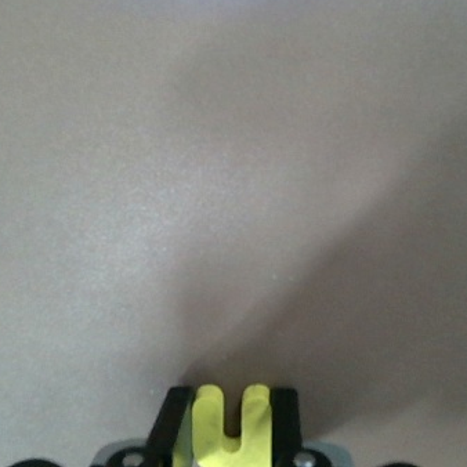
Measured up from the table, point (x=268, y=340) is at 0.0 cm.
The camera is 14.4 cm above the table.
